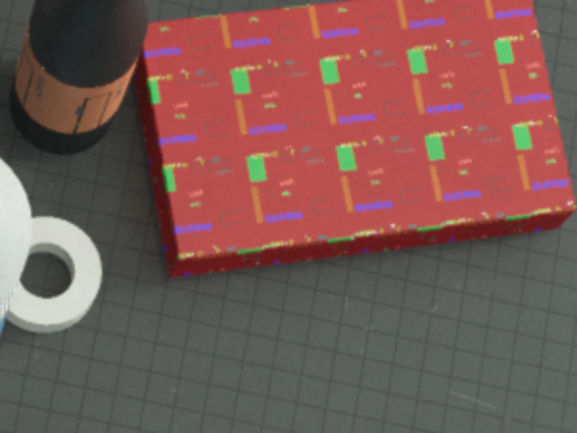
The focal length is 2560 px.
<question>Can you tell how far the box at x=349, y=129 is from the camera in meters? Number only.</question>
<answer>1.43</answer>
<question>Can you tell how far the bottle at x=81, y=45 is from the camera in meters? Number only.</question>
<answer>1.28</answer>
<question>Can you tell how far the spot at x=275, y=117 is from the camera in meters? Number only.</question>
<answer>1.42</answer>
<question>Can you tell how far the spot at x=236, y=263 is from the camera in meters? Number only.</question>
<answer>1.42</answer>
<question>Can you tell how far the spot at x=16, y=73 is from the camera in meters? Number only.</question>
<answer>1.39</answer>
